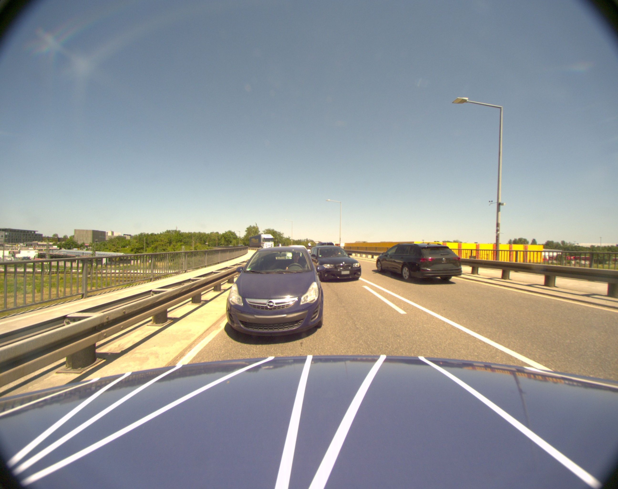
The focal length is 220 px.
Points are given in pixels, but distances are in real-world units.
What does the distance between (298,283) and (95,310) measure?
15.8 feet

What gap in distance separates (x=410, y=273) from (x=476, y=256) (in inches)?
271

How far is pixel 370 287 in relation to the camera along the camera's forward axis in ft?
26.5

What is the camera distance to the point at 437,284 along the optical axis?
817cm

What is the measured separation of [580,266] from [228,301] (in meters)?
11.9

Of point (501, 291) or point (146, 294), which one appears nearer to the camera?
point (146, 294)

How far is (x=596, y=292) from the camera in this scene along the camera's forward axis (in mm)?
6323

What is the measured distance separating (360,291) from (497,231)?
915 cm

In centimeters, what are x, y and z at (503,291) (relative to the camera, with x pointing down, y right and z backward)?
(142, 619, -694)

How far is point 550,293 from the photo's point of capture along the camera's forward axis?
20.5 feet

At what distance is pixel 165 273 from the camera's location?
27.4ft

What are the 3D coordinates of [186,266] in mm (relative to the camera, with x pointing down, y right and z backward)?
(883, -5698, -10008)

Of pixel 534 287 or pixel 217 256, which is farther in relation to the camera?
pixel 217 256

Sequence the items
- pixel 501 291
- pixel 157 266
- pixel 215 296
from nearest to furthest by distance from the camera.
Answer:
1. pixel 215 296
2. pixel 501 291
3. pixel 157 266

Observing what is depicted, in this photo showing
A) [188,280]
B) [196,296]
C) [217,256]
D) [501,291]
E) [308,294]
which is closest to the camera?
[308,294]

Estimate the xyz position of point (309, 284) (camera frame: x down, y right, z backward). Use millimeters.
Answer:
(689, -20, -4017)

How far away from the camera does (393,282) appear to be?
8916 mm

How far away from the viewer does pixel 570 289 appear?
22.3 feet

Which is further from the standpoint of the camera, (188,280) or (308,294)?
(188,280)

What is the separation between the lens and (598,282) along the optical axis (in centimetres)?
526

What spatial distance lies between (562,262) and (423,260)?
6035mm

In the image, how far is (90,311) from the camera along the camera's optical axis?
189 inches

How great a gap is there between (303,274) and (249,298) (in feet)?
6.41
